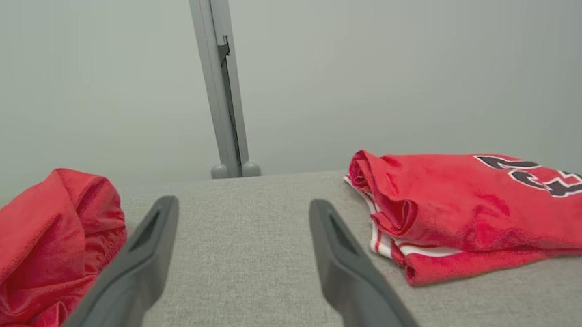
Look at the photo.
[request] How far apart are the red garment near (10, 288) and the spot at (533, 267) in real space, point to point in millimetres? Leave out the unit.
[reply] 367
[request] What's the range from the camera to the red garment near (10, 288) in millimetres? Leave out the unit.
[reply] 175
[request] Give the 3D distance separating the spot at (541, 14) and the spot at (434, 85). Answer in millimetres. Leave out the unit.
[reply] 186
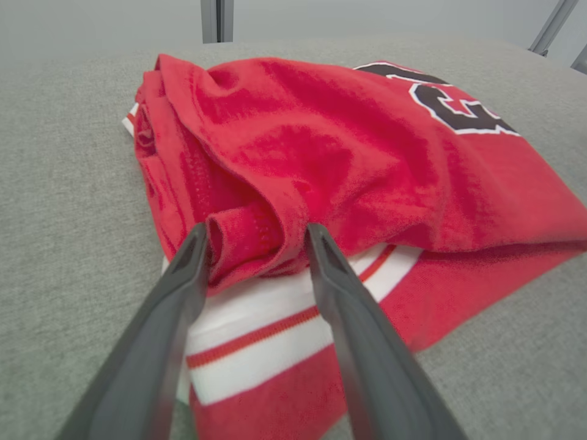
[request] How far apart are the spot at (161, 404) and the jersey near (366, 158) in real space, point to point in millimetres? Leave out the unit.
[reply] 105
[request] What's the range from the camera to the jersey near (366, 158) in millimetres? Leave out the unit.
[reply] 122
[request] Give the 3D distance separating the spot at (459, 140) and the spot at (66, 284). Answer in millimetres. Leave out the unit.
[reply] 175
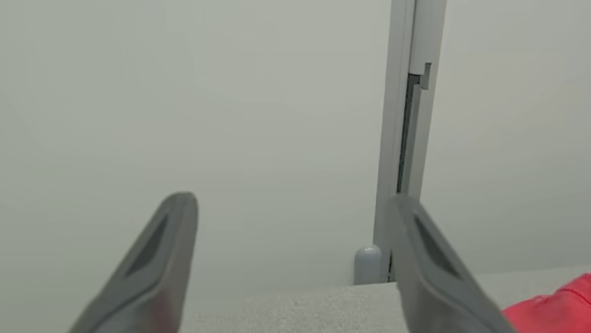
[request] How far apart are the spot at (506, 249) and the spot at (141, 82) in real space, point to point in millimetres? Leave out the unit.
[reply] 575
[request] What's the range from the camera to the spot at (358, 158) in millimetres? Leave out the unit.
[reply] 657
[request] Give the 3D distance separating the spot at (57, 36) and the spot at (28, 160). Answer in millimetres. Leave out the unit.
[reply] 157
